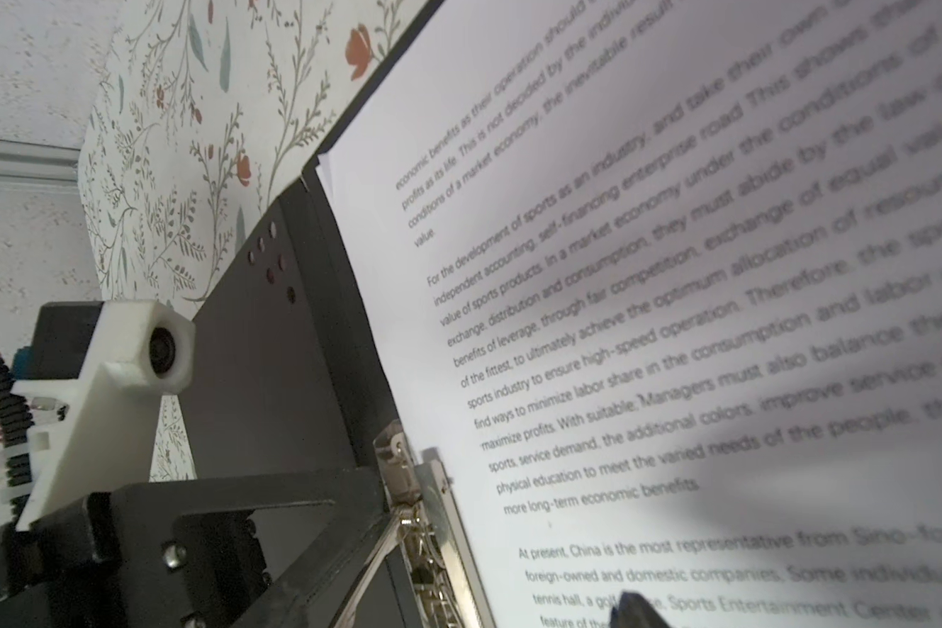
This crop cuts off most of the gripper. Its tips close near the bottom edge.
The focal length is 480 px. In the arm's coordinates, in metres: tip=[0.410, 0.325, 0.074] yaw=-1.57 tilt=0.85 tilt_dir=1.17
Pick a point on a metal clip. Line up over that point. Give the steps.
Metal clip: pixel (439, 561)
Going straight down, the gripper lands at: (581, 530)
Offset right in the image ≈ -0.051 m
Offset up in the image ≈ -0.029 m
Image right, in the arm's axes = (cos(yaw), sin(yaw)) = (cos(-1.57), sin(-1.57)) = (0.001, -1.000)
Image up, in the arm's axes = (-sin(yaw), cos(yaw)) = (1.000, 0.001)
Move = offset right · image right + offset up · image up = -0.051 · (0.001, -1.000) + (-0.029) · (1.000, 0.001) = (-0.029, 0.051) m
New position = tip + move = (0.410, 0.325) + (-0.029, 0.051) = (0.381, 0.376) m
Length of the move = √((-0.029)² + 0.051²) = 0.059 m
Already lined up (within 0.02 m)? 0.059 ≥ 0.02, so no
